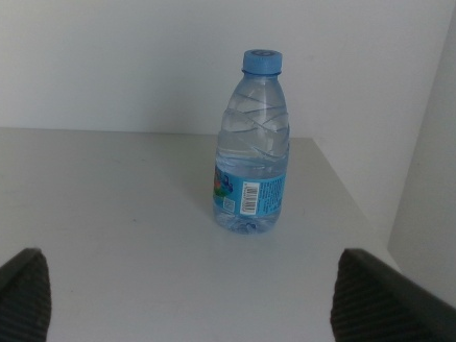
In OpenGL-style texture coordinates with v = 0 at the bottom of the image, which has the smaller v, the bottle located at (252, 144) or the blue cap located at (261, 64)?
the bottle

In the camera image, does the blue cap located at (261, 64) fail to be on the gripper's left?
yes

